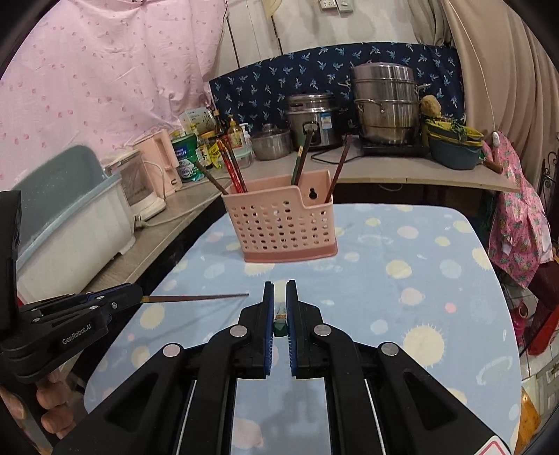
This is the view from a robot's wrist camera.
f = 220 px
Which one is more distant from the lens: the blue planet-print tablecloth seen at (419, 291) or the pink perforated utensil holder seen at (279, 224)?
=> The pink perforated utensil holder
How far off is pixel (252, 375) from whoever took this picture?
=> About 65 mm
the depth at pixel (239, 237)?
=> About 411 mm
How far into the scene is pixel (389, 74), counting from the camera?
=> About 528 mm
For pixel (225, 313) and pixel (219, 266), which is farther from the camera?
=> Pixel (219, 266)
